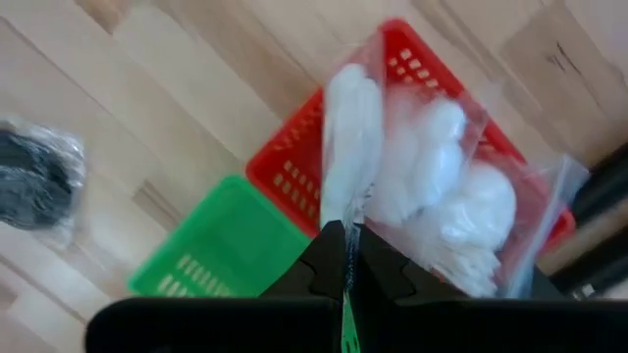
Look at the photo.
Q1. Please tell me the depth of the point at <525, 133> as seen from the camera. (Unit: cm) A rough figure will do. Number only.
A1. 22

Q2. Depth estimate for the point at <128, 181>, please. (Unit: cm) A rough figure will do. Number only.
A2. 25

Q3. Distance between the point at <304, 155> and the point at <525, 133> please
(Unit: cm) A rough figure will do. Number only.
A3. 15

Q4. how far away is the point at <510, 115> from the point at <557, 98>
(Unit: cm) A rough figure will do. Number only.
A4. 3

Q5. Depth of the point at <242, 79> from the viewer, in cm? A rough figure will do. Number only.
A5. 22

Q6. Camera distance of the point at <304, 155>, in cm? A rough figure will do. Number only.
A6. 22

